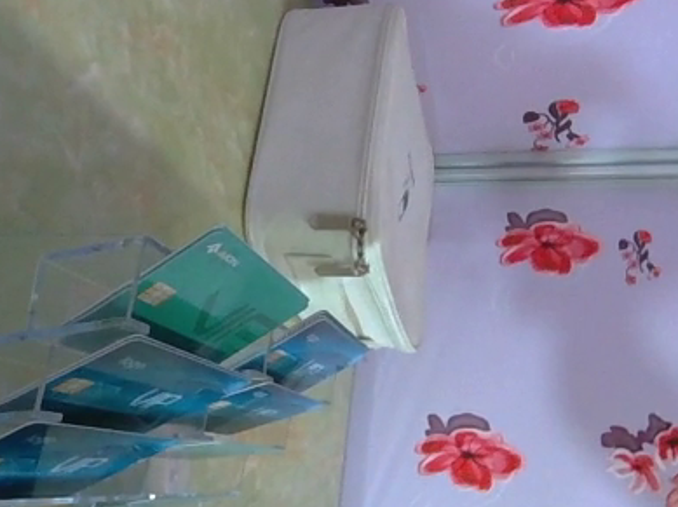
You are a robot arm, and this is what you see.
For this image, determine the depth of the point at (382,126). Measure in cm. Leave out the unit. 48.4
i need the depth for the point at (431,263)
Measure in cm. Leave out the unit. 89.5
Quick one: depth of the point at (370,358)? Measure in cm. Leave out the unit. 86.9
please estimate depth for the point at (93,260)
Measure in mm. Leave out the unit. 309
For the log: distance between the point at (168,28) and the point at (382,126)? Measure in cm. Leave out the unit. 16.8
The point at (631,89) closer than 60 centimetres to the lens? No.
